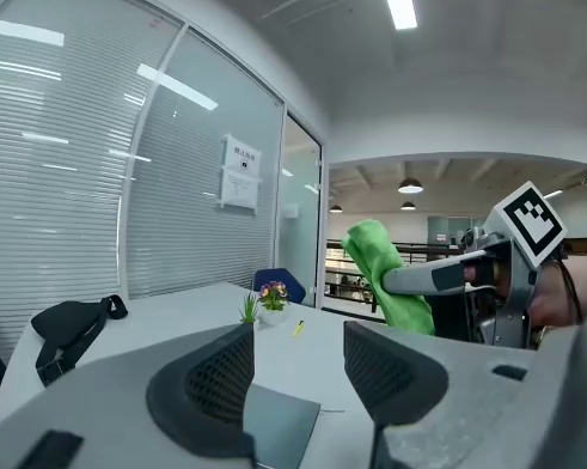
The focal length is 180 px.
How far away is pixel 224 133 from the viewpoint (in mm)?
1055

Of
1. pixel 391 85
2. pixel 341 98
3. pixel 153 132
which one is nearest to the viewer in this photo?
pixel 153 132

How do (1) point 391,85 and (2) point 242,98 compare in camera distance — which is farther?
(1) point 391,85

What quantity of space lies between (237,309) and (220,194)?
71.3 centimetres

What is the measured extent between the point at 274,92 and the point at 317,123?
89.3 cm

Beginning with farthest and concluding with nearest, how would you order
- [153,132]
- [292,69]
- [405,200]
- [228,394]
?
[405,200] → [292,69] → [153,132] → [228,394]

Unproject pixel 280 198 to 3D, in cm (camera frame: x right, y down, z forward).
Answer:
(-11.6, -32.3, 156.8)

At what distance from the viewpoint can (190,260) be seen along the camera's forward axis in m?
0.924

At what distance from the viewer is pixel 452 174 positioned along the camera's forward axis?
9.508 ft

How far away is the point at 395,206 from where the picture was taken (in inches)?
141.50

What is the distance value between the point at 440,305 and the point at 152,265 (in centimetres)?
103.9

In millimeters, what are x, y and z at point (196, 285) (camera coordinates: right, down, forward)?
(-560, 293, 951)

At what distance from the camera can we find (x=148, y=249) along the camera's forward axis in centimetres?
73.6

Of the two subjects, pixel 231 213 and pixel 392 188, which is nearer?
pixel 231 213

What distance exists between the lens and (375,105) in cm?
210.6

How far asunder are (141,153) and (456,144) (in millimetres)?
2916

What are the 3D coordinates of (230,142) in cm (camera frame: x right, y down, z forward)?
(-42.3, -61.0, 109.4)

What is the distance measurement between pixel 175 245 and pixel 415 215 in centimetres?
411.1

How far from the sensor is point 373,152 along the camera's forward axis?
214.1cm

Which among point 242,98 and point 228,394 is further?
point 242,98

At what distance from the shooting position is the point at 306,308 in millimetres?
757

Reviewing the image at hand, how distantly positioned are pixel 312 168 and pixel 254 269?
1540 millimetres

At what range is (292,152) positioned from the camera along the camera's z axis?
72.14 inches
